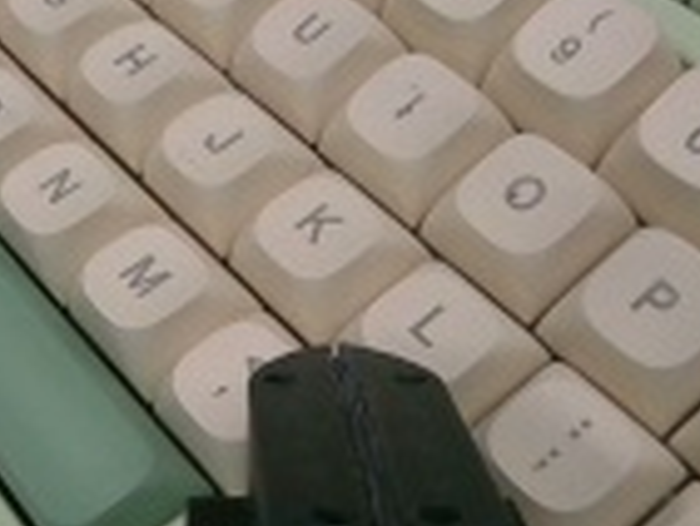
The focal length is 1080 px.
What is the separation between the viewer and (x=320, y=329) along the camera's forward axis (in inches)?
4.81

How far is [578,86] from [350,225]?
1.21 inches

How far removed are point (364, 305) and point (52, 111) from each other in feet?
0.18

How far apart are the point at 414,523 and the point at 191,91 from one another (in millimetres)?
86

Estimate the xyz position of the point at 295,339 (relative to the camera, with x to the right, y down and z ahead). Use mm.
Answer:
(-6, 9, 124)

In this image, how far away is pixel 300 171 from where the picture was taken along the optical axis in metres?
0.13

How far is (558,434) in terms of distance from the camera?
109 millimetres

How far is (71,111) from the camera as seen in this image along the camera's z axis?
150mm

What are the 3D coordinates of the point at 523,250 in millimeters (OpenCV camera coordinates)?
(19, -1, 122)

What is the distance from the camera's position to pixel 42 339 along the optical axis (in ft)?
0.41

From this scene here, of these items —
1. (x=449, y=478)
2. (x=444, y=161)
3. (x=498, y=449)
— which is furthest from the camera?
(x=444, y=161)

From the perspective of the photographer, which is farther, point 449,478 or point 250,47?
point 250,47

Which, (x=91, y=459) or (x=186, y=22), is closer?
(x=91, y=459)

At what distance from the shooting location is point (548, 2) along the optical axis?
5.36 inches

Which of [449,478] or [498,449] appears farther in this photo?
[498,449]

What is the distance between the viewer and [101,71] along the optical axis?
14.4 centimetres

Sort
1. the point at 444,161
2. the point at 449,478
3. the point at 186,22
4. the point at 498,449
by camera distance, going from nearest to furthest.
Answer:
the point at 449,478
the point at 498,449
the point at 444,161
the point at 186,22

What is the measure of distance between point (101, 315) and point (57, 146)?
1.11 inches

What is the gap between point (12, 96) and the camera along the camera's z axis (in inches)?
5.70

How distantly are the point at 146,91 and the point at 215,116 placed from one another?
0.01 metres

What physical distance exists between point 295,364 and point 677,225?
4.7cm

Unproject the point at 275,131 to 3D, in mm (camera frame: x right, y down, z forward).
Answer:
(-10, -16, 137)

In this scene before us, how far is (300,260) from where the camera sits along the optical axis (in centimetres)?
12.4
